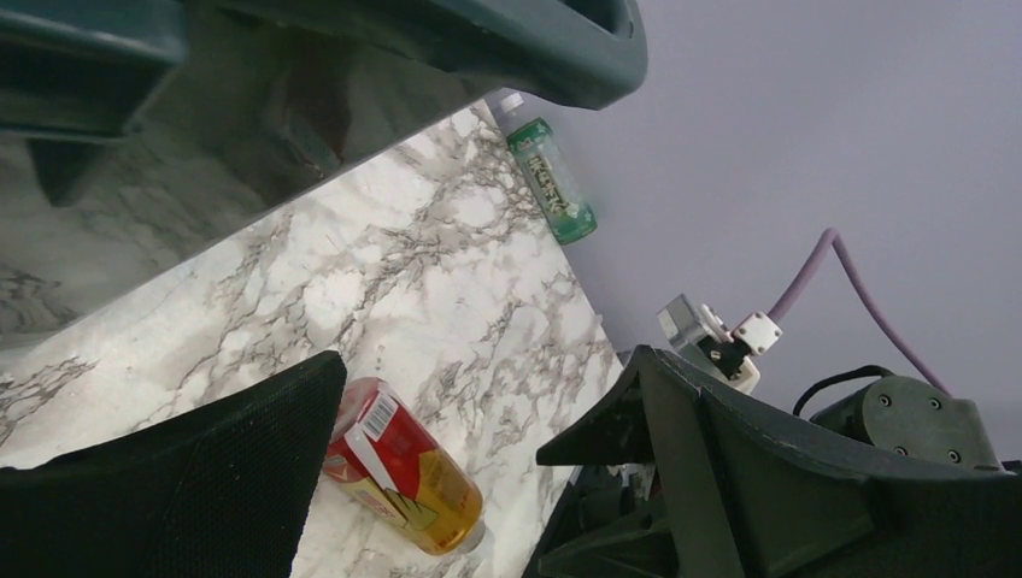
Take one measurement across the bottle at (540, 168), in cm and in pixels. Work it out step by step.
Actual size ≈ 5.9 cm
Opposite edges: (526, 176), (563, 157)
Apparent size = √((563 - 526)² + (176 - 157)²) = 42 px
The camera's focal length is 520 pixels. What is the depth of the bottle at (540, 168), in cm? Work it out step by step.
Distance = focal length · actual size / apparent size = 520 · 5.9 / 42 = 73.0 cm
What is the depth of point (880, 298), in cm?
66.8
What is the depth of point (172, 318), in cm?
34.0
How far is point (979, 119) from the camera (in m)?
0.547
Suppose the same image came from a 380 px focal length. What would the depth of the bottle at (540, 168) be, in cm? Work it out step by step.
Distance = focal length · actual size / apparent size = 380 · 5.9 / 42 = 53.4 cm
